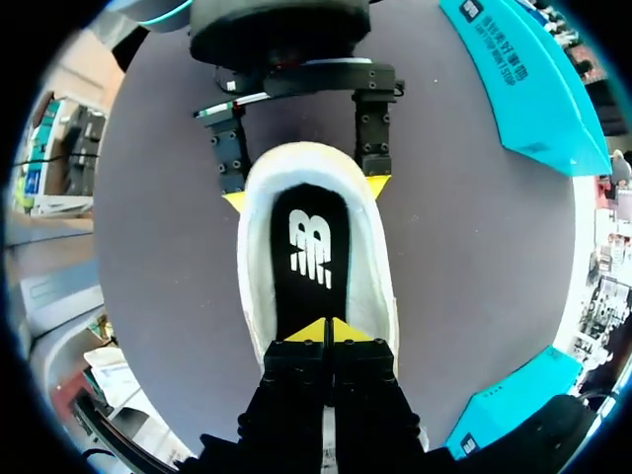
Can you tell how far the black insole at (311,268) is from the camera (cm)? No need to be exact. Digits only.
15
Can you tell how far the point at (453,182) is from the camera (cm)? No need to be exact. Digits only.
19
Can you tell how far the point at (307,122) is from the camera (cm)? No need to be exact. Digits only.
18
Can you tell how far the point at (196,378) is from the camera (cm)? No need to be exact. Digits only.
20
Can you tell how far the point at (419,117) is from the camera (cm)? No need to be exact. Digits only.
18
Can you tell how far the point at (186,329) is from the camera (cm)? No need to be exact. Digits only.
20
